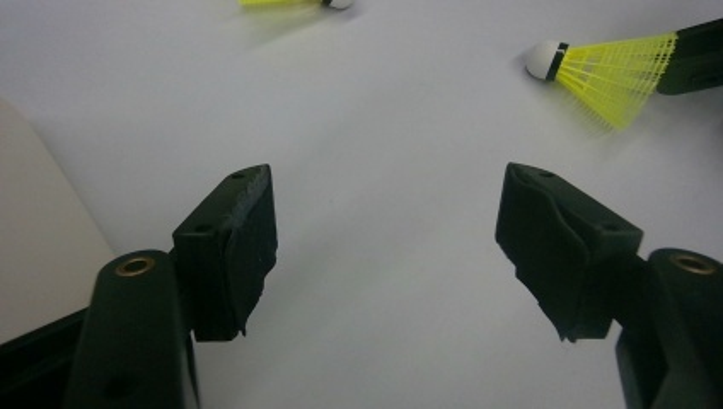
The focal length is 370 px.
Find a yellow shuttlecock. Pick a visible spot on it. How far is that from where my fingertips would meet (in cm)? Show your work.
Where the fingertips would meet: pixel (377, 188), depth ≈ 10.8 cm
Yellow shuttlecock: pixel (609, 72), depth ≈ 24.9 cm
Ahead = object depth − fingertip depth = 24.9 − 10.8 = 14.1 cm
Right of the fingertips ≈ 16.4 cm
Down from the fingertips ≈ -8.5 cm
Distance = √(ahead² + right² + down²) = √(14.1² + 16.4² + (-8.5)²) = 23.2 cm
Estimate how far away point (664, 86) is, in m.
0.26
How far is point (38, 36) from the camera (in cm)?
23.8
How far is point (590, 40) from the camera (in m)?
0.31
